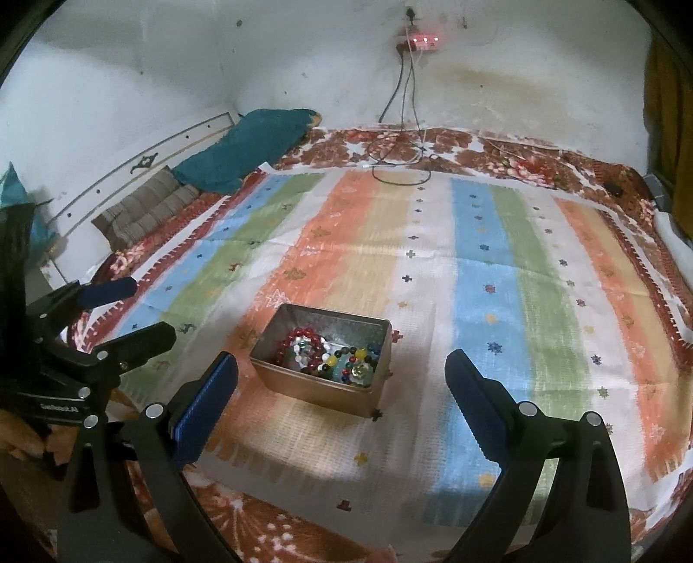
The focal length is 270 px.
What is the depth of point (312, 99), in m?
0.99
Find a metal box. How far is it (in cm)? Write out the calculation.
Position in the image: (345, 329)
Edge pixels: (310, 402), (333, 311)
Span in pixels = sqrt((333 - 310)^2 + (402 - 311)^2) = 94 px
Physical span: about 11.0 cm
Depth = focal length * physical span / span in pixels = 270 * 11.0 / 94 = 31.6 cm
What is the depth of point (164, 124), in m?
0.79
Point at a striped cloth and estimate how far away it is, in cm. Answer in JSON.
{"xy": [528, 278], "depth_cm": 38.6}
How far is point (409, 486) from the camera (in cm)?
19.7
